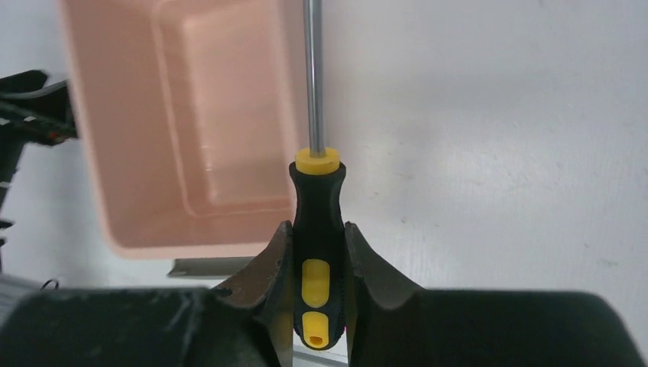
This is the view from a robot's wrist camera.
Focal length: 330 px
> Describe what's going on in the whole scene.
Two dark gripper fingers are closed on a black and yellow handle with a metal shaft pointing up the frame. Behind it, an empty-looking pink container sits on a pale, scuffed surface. A blurry black object is partly visible at the left edge.
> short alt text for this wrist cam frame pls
Gripper holding a screwdriver near a pink bin
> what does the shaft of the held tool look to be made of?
It looks like shiny metal, probably steel.
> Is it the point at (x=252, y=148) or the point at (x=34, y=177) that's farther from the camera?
the point at (x=34, y=177)
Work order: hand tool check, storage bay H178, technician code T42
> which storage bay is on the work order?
H178
